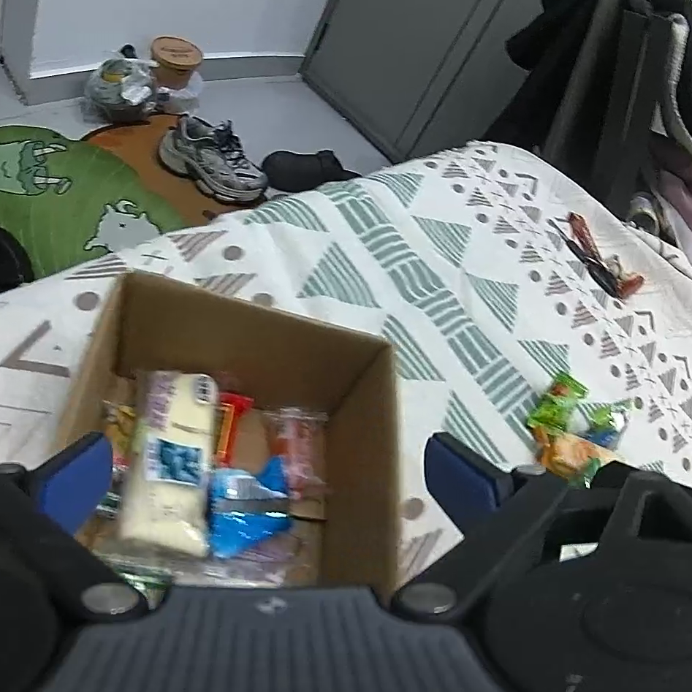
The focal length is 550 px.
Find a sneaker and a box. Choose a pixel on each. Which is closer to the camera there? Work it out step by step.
Sneaker: pixel (197, 150), depth ~ 113.3 cm
Box: pixel (278, 358), depth ~ 31.0 cm
Comparison: 31.0 < 113.3
Closer: box
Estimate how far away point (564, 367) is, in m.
0.475
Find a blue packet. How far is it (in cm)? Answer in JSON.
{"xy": [250, 506], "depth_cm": 26.4}
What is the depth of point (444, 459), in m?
0.124
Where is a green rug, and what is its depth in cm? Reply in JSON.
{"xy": [67, 199], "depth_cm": 103.6}
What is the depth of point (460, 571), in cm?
6.5
